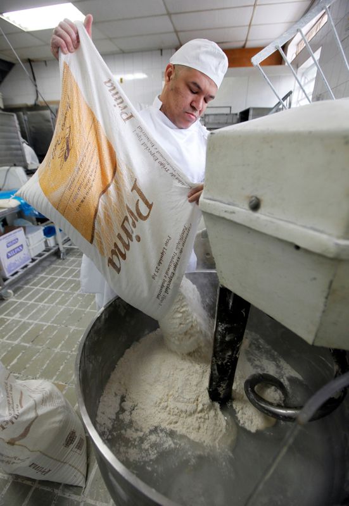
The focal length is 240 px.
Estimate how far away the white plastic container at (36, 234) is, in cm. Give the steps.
Endpoints: (34, 225), (34, 246)
Actual size ≈ 18.3 cm
Size in the image = 246 - 225 = 21 px
Distance from the camera = focal length * actual size / size in the image = 240 * 18.3 / 21 = 209.1 cm
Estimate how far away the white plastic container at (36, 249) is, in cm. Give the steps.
Endpoints: (28, 251), (45, 244)
Actual size ≈ 16.1 cm
Size in the image = sqrt((45 - 28)^2 + (251 - 244)^2) = 18 px
Distance from the camera = focal length * actual size / size in the image = 240 * 16.1 / 18 = 214.7 cm
